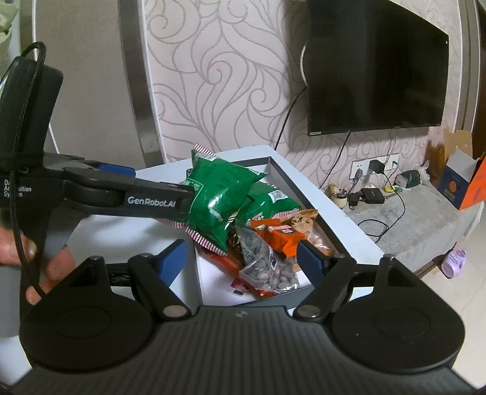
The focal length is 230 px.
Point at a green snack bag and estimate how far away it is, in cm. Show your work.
Pixel: (221, 184)
Edge pixels: (198, 233), (229, 162)
Size in the image = √((229 − 198)² + (233 − 162)²) = 77 px
Physical size ≈ 9.8 cm
Distance from the camera = focal length × physical size ÷ size in the image = 230 × 9.8 ÷ 77 = 29.3 cm
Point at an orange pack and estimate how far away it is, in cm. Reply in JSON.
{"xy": [282, 238], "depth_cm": 24.0}
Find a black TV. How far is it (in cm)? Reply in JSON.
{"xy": [377, 62], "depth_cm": 60.1}
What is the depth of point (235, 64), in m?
0.595
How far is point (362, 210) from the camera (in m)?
0.897
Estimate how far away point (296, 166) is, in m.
0.831
